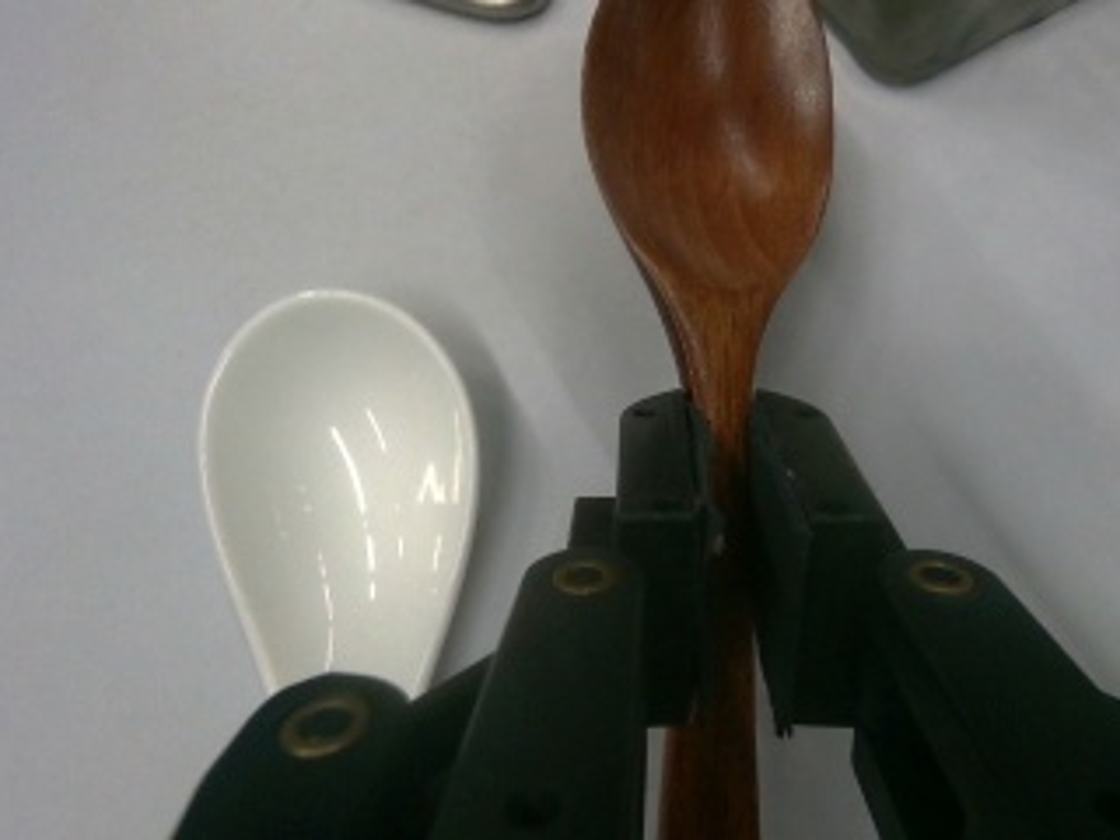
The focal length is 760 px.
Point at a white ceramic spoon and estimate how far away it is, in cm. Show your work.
Location: (337, 418)
Edge pixels: (204, 493), (474, 493)
Size in the image = 474 − 204 = 270 px
Real size ≈ 4.1 cm
Distance = focal length × real size ÷ size in the image = 760 × 4.1 ÷ 270 = 11.5 cm
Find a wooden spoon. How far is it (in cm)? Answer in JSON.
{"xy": [708, 127], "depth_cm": 9.5}
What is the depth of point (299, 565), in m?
0.12
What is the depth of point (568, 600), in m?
0.07
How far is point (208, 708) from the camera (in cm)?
11.9
